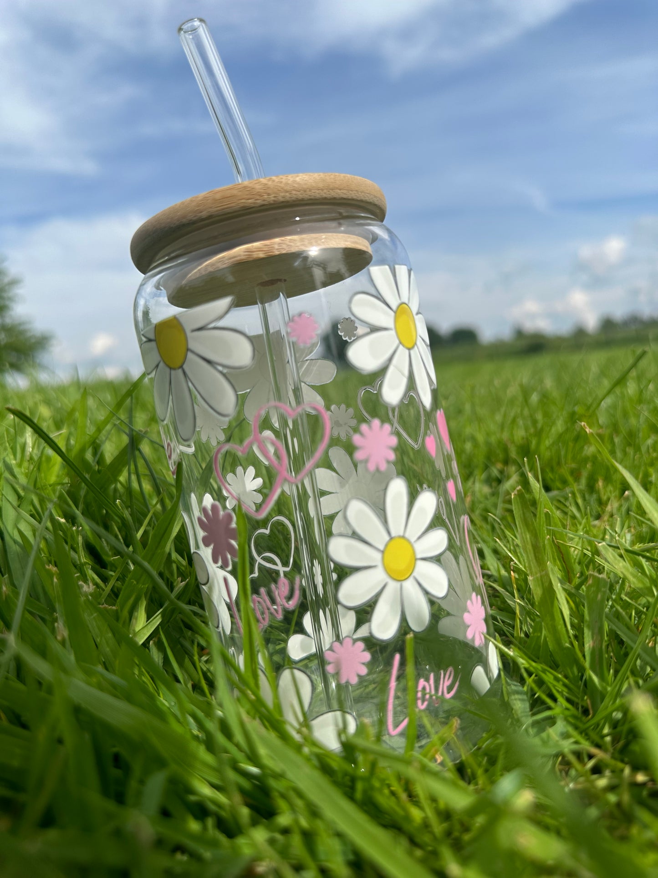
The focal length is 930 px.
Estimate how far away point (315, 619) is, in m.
0.262
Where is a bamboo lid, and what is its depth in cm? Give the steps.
Pixel: (266, 251)
Opposite edges: (132, 258), (385, 214)
Apparent size = sqrt((385 - 132)**2 + (258 - 214)**2) = 257 px
True size ~ 6.5 cm
Distance from the camera = focal length * true size / apparent size = 930 * 6.5 / 257 = 23.5 cm
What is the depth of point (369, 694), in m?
0.243
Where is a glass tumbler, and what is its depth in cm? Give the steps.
Pixel: (316, 455)
Opposite edges: (237, 187), (404, 745)
Apparent size = sqrt((404 - 237)**2 + (745 - 187)**2) = 582 px
True size ~ 15.5 cm
Distance from the camera = focal length * true size / apparent size = 930 * 15.5 / 582 = 24.8 cm
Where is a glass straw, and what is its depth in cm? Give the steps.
Pixel: (220, 99)
Opposite edges: (189, 20), (253, 178)
Apparent size = sqrt((253 - 189)**2 + (178 - 20)**2) = 170 px
True size ~ 5.0 cm
Distance from the camera = focal length * true size / apparent size = 930 * 5.0 / 170 = 27.4 cm
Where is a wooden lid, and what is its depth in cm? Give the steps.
Pixel: (253, 204)
Opposite edges: (134, 233), (378, 186)
Apparent size = sqrt((378 - 134)**2 + (233 - 186)**2) = 248 px
True size ~ 6.1 cm
Distance from the camera = focal length * true size / apparent size = 930 * 6.1 / 248 = 22.9 cm
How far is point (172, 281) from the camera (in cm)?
24.5
